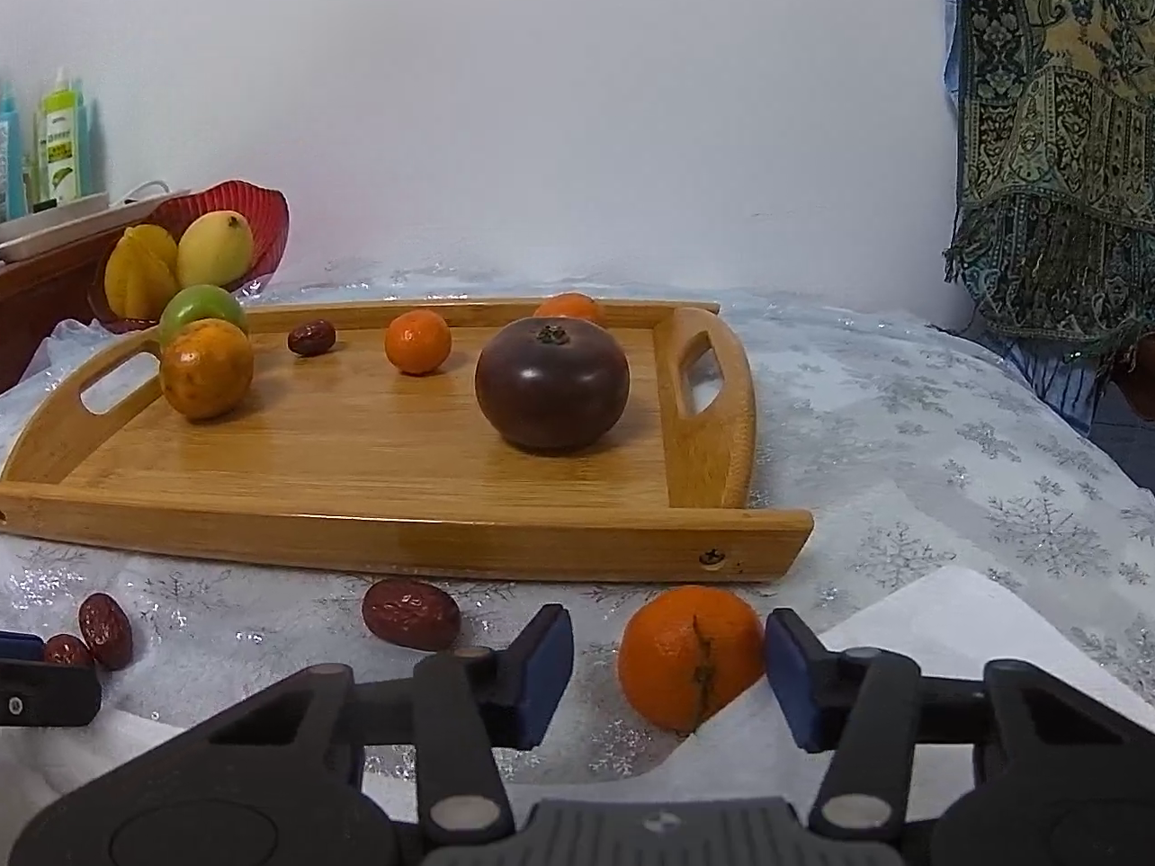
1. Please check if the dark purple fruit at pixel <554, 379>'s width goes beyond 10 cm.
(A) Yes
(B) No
(B)
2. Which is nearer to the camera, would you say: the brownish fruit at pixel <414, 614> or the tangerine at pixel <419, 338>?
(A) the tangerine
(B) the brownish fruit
(B)
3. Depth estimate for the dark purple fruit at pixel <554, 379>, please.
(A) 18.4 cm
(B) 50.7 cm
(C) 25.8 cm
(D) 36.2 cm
(C)
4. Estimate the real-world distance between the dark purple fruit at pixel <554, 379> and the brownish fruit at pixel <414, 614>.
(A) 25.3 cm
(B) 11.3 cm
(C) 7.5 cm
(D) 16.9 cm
(B)
